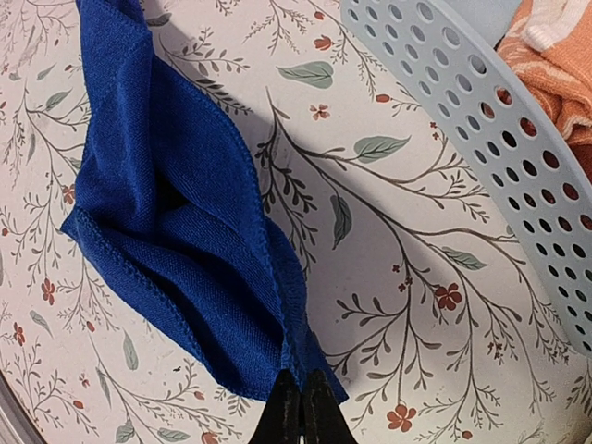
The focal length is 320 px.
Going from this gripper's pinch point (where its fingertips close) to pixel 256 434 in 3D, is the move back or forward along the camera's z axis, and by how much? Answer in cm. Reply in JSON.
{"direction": "back", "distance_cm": 3.4}

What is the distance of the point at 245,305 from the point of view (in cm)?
15.7

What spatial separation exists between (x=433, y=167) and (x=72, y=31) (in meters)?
0.316

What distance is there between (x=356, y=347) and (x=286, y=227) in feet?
0.245

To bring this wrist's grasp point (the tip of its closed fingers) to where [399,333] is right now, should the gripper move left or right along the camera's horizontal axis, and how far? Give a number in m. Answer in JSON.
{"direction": "right", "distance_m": 0.053}

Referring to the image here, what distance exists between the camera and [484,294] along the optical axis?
0.153 metres

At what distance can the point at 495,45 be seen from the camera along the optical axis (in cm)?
16.3

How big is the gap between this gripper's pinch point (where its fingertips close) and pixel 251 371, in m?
0.069

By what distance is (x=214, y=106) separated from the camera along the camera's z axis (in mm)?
169

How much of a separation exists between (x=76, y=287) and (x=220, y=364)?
0.115 m

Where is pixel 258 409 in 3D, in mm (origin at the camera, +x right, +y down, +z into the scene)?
(-22, 108, 157)

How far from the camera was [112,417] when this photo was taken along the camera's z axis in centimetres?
16.3

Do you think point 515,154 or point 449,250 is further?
point 449,250

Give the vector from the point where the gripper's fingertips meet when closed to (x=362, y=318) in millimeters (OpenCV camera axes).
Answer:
(32, -1, 64)

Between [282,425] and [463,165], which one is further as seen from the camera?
[463,165]

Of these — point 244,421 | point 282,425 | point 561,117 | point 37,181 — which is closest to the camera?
point 282,425

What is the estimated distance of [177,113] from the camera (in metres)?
0.170

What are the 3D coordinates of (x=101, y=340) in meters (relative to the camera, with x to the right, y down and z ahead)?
(-0.129, 0.079, 0.169)

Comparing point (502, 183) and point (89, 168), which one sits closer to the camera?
point (502, 183)

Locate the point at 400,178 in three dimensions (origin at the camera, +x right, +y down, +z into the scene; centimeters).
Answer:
(5.6, -2.3, 16.3)

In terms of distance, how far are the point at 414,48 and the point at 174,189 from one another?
0.145 m

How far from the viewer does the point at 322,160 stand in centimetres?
16.8

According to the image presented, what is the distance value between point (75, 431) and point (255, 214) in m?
0.227

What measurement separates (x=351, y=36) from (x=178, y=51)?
0.380ft

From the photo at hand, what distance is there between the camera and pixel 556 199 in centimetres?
9.7

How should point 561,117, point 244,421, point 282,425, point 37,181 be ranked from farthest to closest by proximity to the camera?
point 37,181
point 244,421
point 561,117
point 282,425

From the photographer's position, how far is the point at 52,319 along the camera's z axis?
0.571ft
